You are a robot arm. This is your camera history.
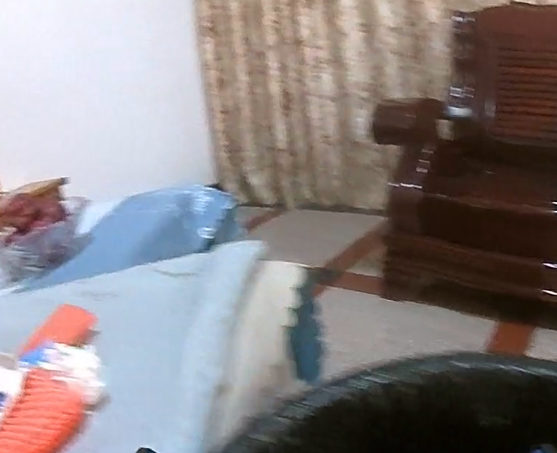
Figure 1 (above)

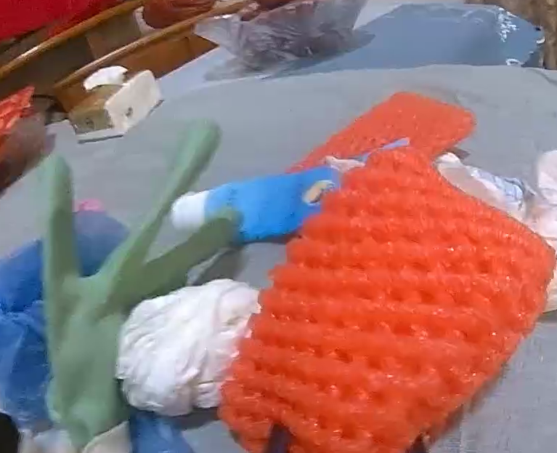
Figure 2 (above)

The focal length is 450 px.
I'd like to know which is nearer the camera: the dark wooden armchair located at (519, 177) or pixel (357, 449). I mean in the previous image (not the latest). pixel (357, 449)
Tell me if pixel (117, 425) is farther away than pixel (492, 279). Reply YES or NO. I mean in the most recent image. YES
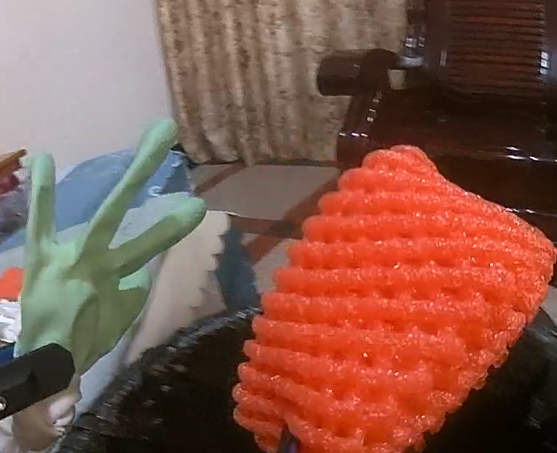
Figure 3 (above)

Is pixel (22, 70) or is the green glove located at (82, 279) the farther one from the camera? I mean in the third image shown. pixel (22, 70)
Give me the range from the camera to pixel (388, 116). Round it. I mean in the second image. approx. 0.3 metres
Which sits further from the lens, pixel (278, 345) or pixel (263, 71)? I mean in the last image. pixel (263, 71)
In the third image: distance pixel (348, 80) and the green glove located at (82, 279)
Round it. approx. 1.2 metres
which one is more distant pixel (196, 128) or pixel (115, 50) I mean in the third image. pixel (196, 128)
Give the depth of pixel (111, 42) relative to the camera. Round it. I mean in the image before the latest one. approx. 1.3 metres
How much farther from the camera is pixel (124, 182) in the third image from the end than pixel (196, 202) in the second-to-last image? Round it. 2.1 metres
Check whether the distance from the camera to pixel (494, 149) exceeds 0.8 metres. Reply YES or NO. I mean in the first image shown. YES
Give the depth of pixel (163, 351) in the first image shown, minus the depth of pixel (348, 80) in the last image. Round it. -0.8 metres
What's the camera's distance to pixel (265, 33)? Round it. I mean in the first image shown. approx. 2.3 metres
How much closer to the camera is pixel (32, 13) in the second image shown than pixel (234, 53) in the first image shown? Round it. 1.4 metres
